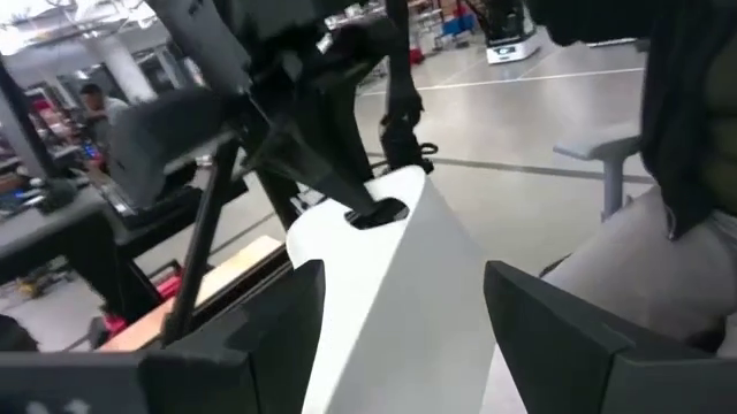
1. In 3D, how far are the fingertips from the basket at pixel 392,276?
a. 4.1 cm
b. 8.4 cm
a.
